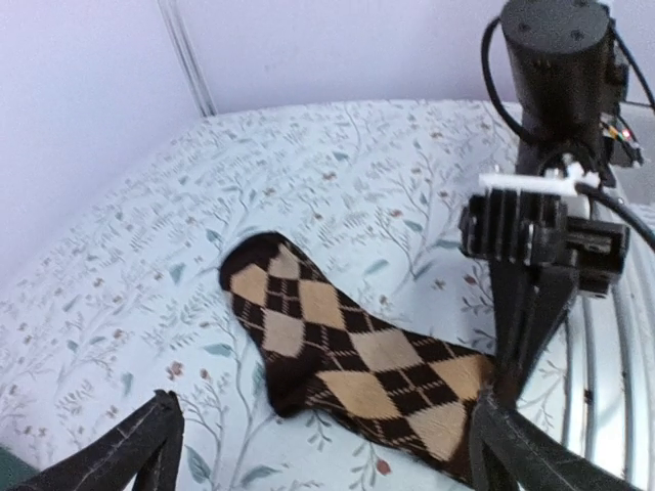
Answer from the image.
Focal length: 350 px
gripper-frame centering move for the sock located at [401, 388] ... right 1.8 inches and down 3.0 inches
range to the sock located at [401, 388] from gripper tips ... 4.6 inches
